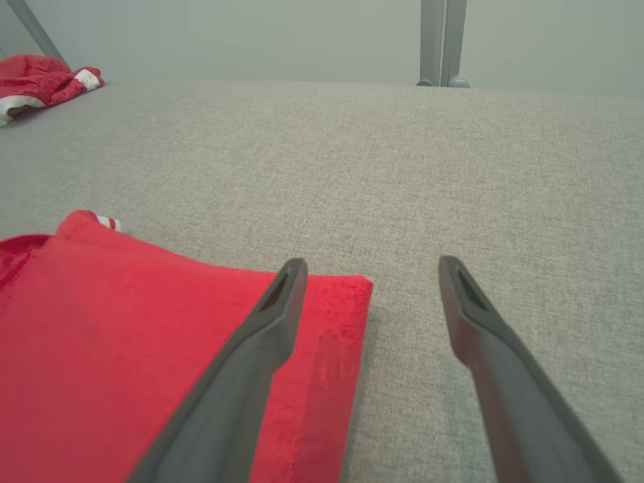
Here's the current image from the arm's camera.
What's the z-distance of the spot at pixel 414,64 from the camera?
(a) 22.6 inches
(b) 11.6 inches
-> (a)
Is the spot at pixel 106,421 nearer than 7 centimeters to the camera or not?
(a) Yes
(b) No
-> (b)
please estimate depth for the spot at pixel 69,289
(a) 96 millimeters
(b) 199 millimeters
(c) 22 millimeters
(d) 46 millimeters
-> (b)
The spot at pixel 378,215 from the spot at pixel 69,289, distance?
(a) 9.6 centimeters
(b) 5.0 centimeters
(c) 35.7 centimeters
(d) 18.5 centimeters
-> (d)
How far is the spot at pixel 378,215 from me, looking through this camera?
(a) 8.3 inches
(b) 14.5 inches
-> (a)
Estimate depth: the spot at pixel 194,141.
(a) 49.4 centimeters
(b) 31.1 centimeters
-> (b)
